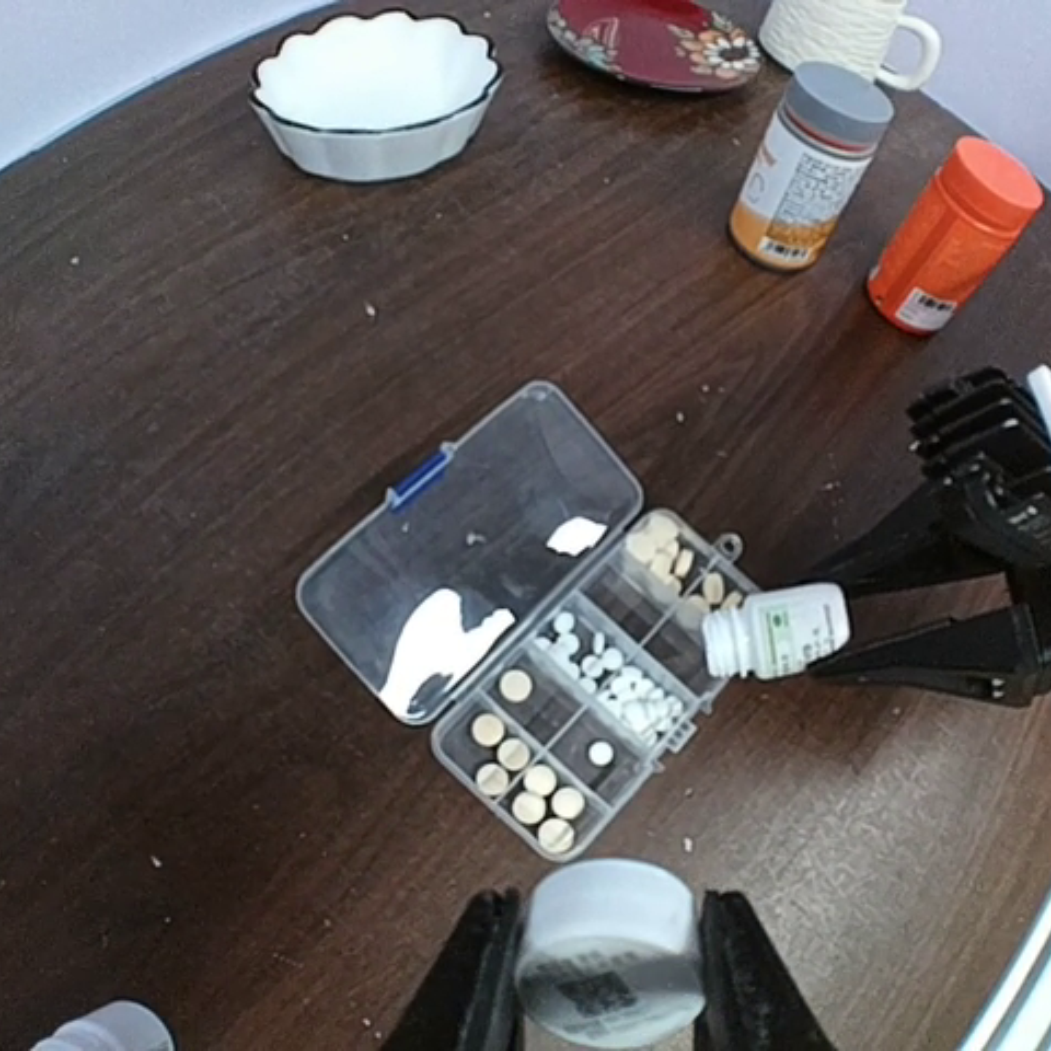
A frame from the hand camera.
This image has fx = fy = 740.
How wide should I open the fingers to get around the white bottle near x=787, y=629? 2.8 centimeters wide.
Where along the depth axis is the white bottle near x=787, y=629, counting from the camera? The camera is 23.4 centimeters from the white bottle near x=787, y=629.
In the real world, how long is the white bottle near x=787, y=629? Looks like 4.8 centimeters.
